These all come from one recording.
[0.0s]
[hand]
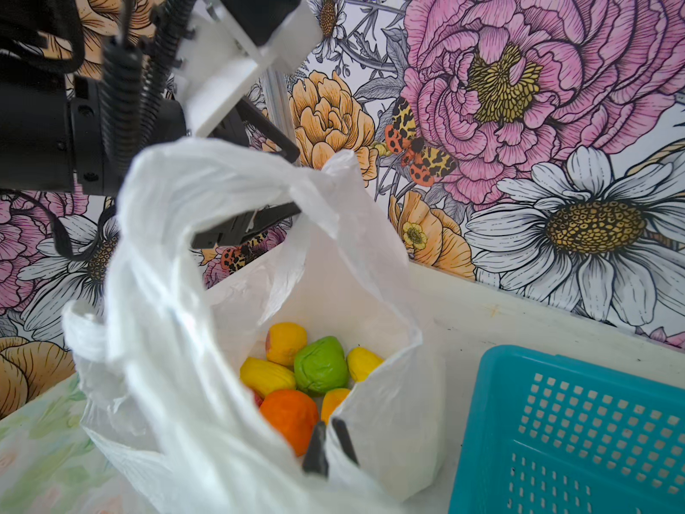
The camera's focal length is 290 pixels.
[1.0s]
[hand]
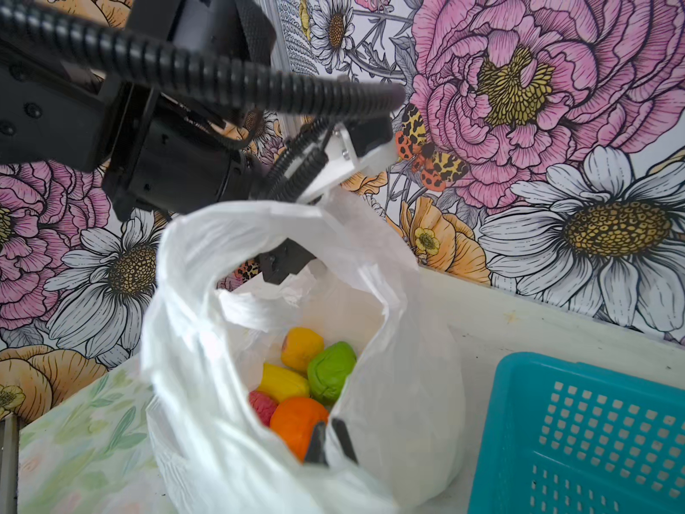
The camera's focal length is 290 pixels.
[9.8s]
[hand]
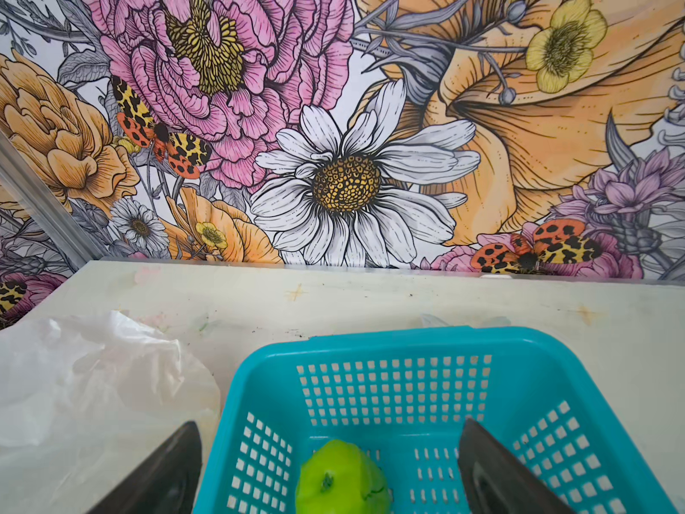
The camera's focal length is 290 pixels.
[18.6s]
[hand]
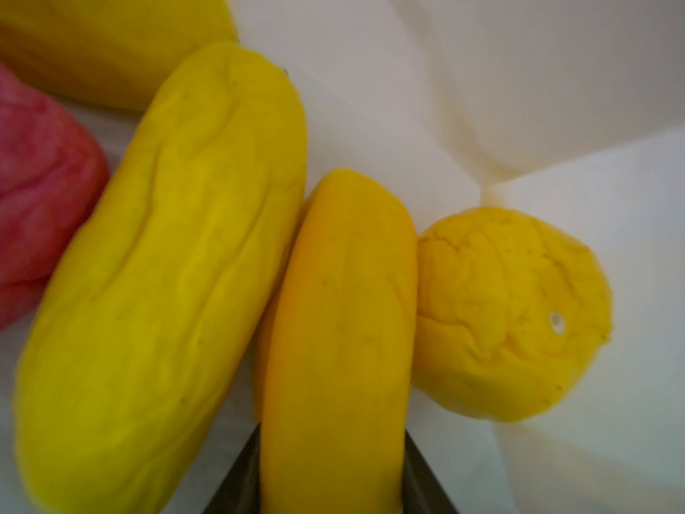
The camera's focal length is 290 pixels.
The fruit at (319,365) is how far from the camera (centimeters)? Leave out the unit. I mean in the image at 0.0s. 36.7
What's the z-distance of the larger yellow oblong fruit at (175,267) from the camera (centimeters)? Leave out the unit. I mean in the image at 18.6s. 5.7
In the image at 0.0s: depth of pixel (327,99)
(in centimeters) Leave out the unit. 64.0
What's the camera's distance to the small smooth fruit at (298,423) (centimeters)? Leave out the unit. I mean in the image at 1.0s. 30.7
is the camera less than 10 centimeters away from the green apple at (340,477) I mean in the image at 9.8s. No.
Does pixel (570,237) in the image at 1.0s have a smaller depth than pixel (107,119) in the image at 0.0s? No.
